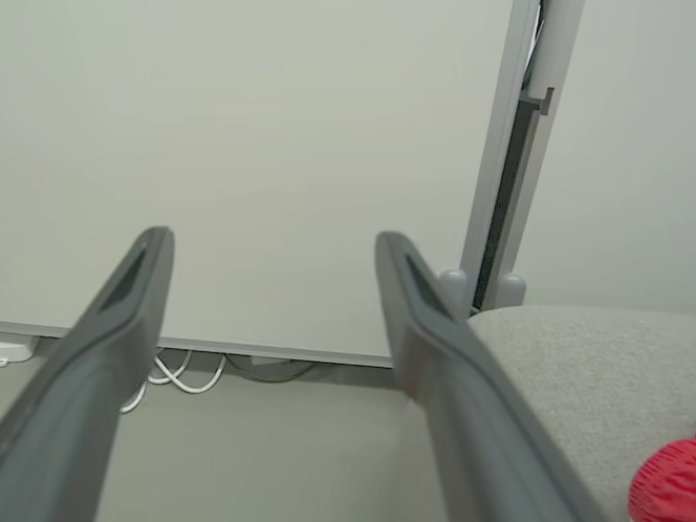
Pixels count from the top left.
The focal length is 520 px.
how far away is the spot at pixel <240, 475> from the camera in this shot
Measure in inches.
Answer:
27.2 in
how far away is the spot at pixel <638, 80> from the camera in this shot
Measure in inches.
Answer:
24.9 in
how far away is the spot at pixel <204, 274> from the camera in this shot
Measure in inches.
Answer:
29.3 in
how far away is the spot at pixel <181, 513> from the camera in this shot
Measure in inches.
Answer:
24.9 in
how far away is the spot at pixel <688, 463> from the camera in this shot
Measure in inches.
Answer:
10.0 in
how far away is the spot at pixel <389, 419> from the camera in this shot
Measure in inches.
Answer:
32.3 in
